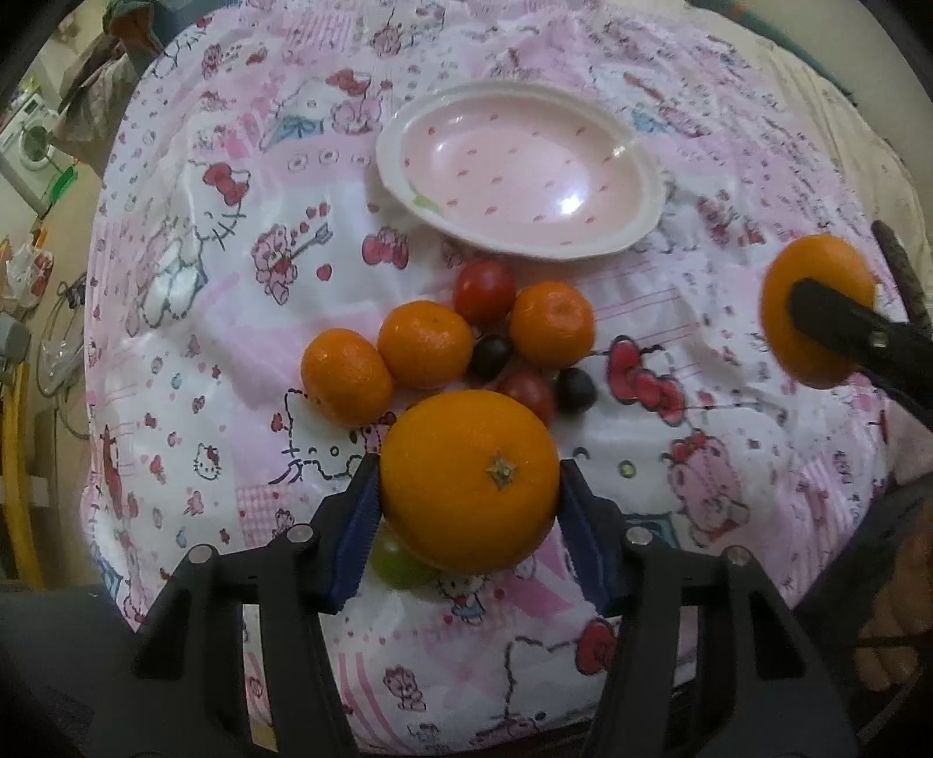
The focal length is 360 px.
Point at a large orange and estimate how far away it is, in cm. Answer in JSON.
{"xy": [467, 469], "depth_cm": 9.3}
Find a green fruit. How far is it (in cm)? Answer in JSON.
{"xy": [393, 564], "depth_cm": 12.7}
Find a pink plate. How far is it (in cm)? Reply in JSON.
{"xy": [510, 167], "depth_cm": 22.9}
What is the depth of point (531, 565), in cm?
14.2
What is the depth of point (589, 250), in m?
0.181
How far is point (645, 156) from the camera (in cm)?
21.4
